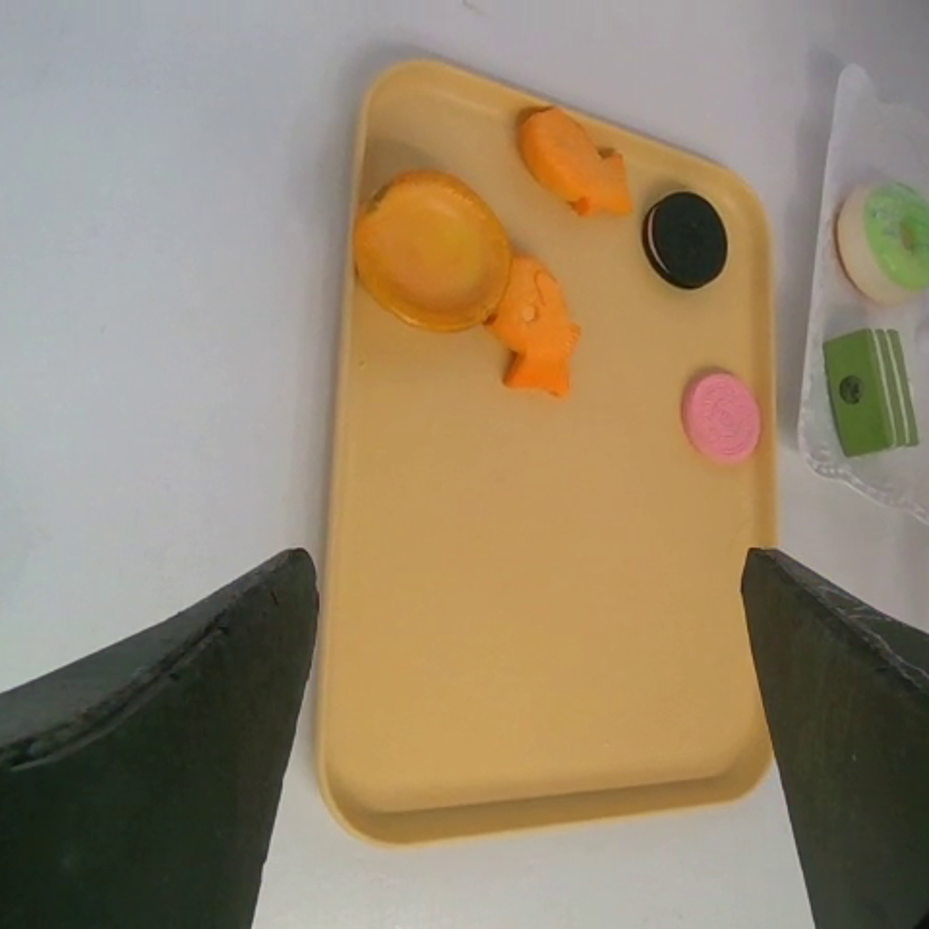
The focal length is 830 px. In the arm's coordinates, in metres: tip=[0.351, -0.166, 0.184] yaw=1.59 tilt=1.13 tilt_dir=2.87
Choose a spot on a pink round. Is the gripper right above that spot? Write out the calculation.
Pink round: at (720, 415)
Spot straight below the gripper: (279, 589)
Gap right in the image: about 0.206 m
Gap up in the image: about 0.087 m
Image right, in the arm's axes = (cos(yaw), sin(yaw)) = (cos(1.59), sin(1.59)) = (-0.019, 1.000)
Image up, in the arm's axes = (-sin(yaw), cos(yaw)) = (-1.000, -0.019)
Move = gap right * image right + gap up * image up = 0.206 * (-0.019, 1.000) + 0.087 * (-1.000, -0.019) = (-0.091, 0.204) m
Target = tip + move = (0.351, -0.166) + (-0.091, 0.204) = (0.260, 0.038) m
Distance to move = sqrt((-0.091)^2 + 0.204^2) = 0.223 m
Lined up (within 0.02 m)? 0.223 >= 0.02, so no
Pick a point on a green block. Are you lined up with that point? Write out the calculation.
Green block: at (871, 389)
Spot straight below the gripper: (279, 589)
Gap right in the image: about 0.295 m
Gap up in the image: about 0.107 m
Image right, in the arm's axes = (cos(yaw), sin(yaw)) = (cos(1.59), sin(1.59)) = (-0.019, 1.000)
Image up, in the arm's axes = (-sin(yaw), cos(yaw)) = (-1.000, -0.019)
Move = gap right * image right + gap up * image up = 0.295 * (-0.019, 1.000) + 0.107 * (-1.000, -0.019) = (-0.113, 0.293) m
Target = tip + move = (0.351, -0.166) + (-0.113, 0.293) = (0.238, 0.127) m
Distance to move = sqrt((-0.113)^2 + 0.293^2) = 0.314 m
Lined up (within 0.02 m)? 0.314 >= 0.02, so no
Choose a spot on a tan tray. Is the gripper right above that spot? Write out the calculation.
Tan tray: at (546, 659)
Spot straight below the gripper: (279, 589)
Gap right in the image: about 0.111 m
Gap up in the image: about -0.027 m
Image right, in the arm's axes = (cos(yaw), sin(yaw)) = (cos(1.59), sin(1.59)) = (-0.019, 1.000)
Image up, in the arm's axes = (-sin(yaw), cos(yaw)) = (-1.000, -0.019)
Move = gap right * image right + gap up * image up = 0.111 * (-0.019, 1.000) + (-0.027) * (-1.000, -0.019) = (0.025, 0.112) m
Target = tip + move = (0.351, -0.166) + (0.025, 0.112) = (0.376, -0.054) m
Distance to move = sqrt(0.025^2 + 0.112^2) = 0.115 m
Lined up (within 0.02 m)? 0.115 >= 0.02, so no
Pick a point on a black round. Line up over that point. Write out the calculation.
Black round: at (684, 239)
Spot straight below the gripper: (279, 589)
Gap right in the image: about 0.181 m
Gap up in the image: about 0.171 m
Image right, in the arm's axes = (cos(yaw), sin(yaw)) = (cos(1.59), sin(1.59)) = (-0.019, 1.000)
Image up, in the arm's axes = (-sin(yaw), cos(yaw)) = (-1.000, -0.019)
Move = gap right * image right + gap up * image up = 0.181 * (-0.019, 1.000) + 0.171 * (-1.000, -0.019) = (-0.174, 0.178) m
Target = tip + move = (0.351, -0.166) + (-0.174, 0.178) = (0.177, 0.012) m
Distance to move = sqrt((-0.174)^2 + 0.178^2) = 0.249 m
Lined up already (within 0.02 m)? 0.249 >= 0.02, so no
